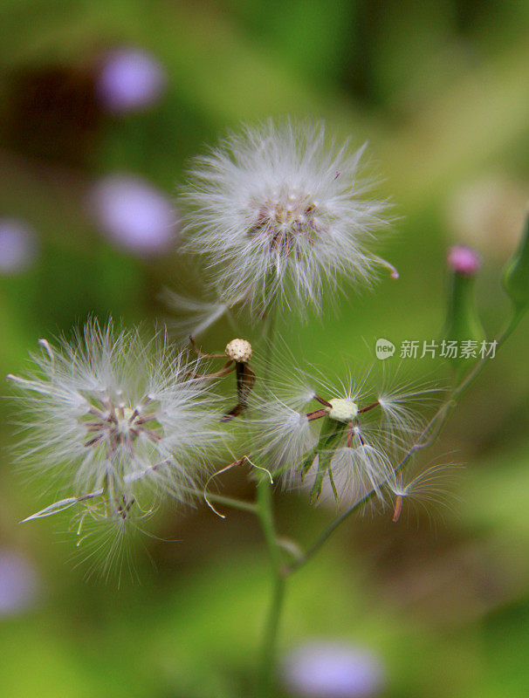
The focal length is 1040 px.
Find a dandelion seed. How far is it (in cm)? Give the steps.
Location: (116, 425)
Opposite edges: (8, 376), (203, 479)
Span in pixels = sqrt((203 - 8)**2 + (479 - 376)**2) = 221 px
Actual span ~ 2.0 cm
Depth = focal length * actual span / span in pixels = 1040 * 2.0 / 221 = 9.4 cm
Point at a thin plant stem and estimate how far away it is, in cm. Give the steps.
Location: (419, 444)
Opposite edges: (291, 572), (524, 308)
Span in pixels = sqrt((524 - 291)**2 + (572 - 308)**2) = 352 px
Actual span ~ 3.2 cm
Depth = focal length * actual span / span in pixels = 1040 * 3.2 / 352 = 9.5 cm
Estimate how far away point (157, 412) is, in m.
0.094
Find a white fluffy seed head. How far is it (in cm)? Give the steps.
Location: (283, 215)
Opposite edges: (185, 195), (377, 235)
Span in pixels = sqrt((377 - 185)**2 + (235 - 195)**2) = 196 px
Actual span ~ 1.9 cm
Depth = focal length * actual span / span in pixels = 1040 * 1.9 / 196 = 10.1 cm
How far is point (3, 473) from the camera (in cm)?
14.5
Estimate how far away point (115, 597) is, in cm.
14.1
